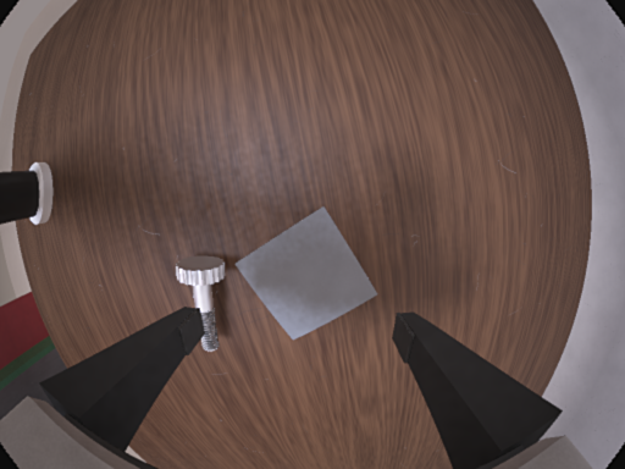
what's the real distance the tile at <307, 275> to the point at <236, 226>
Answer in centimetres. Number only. 6.7
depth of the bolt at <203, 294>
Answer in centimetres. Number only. 15.9
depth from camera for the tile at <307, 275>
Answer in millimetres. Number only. 179
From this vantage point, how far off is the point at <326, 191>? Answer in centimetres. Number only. 16.9
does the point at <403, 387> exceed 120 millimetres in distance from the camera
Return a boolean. True
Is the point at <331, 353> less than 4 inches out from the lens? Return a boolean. False
